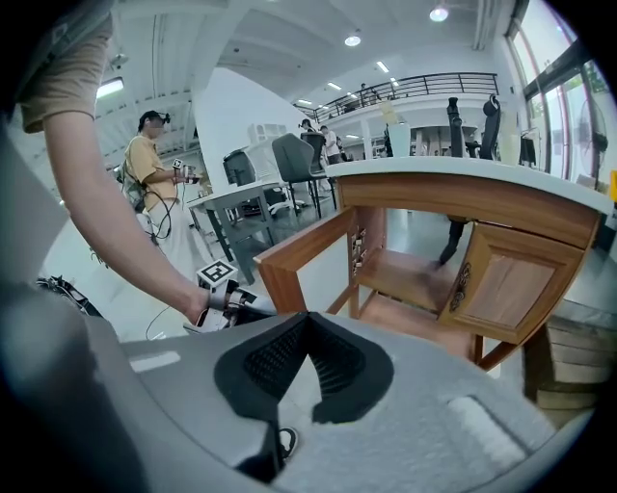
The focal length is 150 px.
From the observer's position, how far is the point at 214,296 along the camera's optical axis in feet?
0.775

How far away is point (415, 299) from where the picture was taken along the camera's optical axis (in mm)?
338

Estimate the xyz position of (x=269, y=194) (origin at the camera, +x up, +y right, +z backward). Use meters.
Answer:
(0.710, -0.531, -1.984)

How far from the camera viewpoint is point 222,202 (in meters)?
0.912

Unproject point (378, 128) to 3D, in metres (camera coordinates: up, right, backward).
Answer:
(4.980, 3.084, -4.961)

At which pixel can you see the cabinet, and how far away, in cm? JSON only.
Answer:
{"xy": [371, 242], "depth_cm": 52.5}

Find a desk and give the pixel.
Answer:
(240, 203)

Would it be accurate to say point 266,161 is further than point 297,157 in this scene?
Yes

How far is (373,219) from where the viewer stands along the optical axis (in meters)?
0.501

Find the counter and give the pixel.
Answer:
(464, 174)

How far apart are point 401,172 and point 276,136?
4104 mm

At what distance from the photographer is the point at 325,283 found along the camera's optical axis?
0.317m

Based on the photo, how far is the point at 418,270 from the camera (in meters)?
0.431

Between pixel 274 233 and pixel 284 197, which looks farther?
pixel 284 197

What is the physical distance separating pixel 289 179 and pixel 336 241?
1248 millimetres

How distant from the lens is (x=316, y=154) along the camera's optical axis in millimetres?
1869

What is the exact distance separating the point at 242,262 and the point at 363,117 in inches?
261.11

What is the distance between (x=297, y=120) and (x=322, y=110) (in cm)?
328.8

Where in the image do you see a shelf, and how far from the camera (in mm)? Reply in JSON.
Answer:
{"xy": [415, 278], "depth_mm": 401}

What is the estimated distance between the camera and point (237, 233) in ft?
3.518

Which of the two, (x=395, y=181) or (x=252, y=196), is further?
(x=252, y=196)
